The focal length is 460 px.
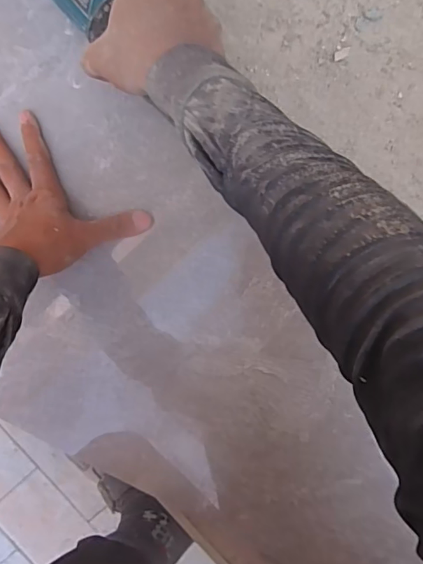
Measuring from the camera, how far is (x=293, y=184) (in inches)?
8.99

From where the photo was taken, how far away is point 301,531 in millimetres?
440

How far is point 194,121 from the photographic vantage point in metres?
0.263

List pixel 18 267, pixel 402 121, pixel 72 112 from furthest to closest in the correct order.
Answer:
pixel 402 121 → pixel 72 112 → pixel 18 267

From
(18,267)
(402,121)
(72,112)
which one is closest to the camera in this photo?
(18,267)

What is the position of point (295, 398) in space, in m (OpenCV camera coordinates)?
(0.077, 0.106, 0.423)

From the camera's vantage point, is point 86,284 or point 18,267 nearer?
point 18,267

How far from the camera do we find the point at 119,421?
1.469 ft

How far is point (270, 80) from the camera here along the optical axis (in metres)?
0.474

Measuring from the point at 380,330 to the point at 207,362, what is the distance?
0.252m

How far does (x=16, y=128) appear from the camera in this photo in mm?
422

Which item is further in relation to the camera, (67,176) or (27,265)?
(67,176)

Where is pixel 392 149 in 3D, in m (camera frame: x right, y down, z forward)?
(0.192, -0.142, 0.469)

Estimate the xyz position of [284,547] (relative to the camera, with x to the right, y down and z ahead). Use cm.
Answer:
(7.0, 25.2, 44.9)

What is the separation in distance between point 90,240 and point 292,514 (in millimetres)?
311

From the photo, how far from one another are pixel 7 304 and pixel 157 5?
0.225 m

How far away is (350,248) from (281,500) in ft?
1.044

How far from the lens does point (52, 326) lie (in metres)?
0.447

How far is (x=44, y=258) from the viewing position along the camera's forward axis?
1.196 feet

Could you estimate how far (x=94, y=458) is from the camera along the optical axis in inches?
17.83

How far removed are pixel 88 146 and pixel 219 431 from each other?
0.292 meters

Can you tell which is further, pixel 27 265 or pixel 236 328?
pixel 236 328

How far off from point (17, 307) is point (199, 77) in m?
0.203
